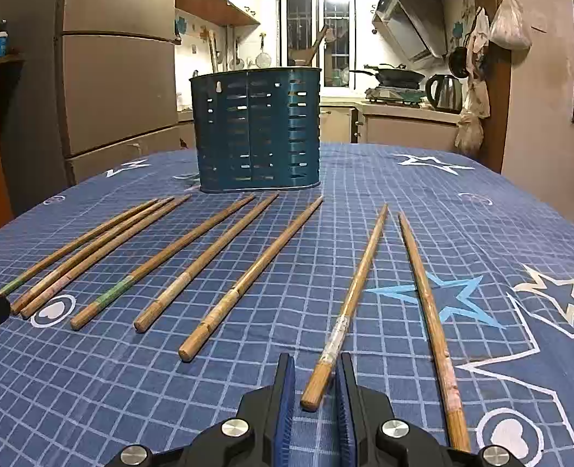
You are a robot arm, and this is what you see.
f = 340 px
Question: Camera distance of the spot at pixel (x=256, y=321)?
Answer: Estimated at 162 mm.

Question: Compute the norm of the vector from the spot at pixel (x=416, y=463) to the spot at pixel (x=256, y=321).
Answer: I'd say 115 mm.

Question: Depth estimate for the spot at pixel (x=292, y=26), please.
Answer: Maybe 3068 mm.

